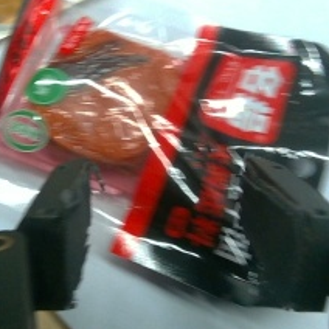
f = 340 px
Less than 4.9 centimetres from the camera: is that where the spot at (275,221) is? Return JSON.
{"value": false}
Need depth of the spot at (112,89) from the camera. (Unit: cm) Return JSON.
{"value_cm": 13.1}
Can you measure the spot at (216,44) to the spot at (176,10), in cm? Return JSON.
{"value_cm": 4.2}
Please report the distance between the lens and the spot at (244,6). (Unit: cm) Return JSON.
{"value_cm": 18.4}
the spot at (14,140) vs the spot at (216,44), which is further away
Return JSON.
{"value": "spot at (216,44)"}
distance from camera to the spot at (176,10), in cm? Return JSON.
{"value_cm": 18.2}
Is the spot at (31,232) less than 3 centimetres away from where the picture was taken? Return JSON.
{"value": false}
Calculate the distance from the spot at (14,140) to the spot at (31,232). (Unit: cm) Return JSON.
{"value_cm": 6.6}
